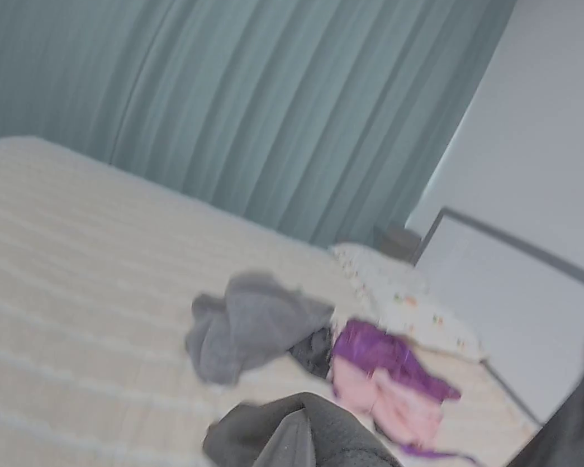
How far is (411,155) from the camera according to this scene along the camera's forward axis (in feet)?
5.28

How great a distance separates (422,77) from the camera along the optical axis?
1.47m

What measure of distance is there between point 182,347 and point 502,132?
1566mm

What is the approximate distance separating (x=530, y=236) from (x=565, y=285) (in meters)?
0.26

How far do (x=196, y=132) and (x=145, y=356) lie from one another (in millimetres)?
1322

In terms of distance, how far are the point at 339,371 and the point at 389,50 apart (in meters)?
1.62

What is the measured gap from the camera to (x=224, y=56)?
53.26 inches

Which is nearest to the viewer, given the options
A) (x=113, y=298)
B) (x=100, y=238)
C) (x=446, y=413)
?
(x=113, y=298)

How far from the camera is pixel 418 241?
1481 mm

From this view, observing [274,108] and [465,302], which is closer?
[465,302]

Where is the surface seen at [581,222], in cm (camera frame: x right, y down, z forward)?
(91.1, -6.5, 65.9)

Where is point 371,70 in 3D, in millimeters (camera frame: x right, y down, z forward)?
(410, -887, 1432)

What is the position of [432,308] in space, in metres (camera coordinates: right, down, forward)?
(0.444, 0.233, 0.831)

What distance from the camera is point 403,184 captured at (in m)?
1.67

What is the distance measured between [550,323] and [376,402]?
0.67 metres

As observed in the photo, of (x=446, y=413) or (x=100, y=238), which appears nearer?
(x=446, y=413)

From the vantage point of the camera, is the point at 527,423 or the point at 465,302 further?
the point at 465,302

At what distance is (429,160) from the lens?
1.62 metres

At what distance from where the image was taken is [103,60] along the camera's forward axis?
4.200 ft

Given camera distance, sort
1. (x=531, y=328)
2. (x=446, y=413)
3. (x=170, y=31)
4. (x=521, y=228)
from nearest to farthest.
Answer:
(x=446, y=413), (x=531, y=328), (x=521, y=228), (x=170, y=31)

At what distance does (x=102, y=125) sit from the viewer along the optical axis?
4.531ft

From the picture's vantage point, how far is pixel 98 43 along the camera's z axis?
1.25m

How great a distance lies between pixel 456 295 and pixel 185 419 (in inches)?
43.80
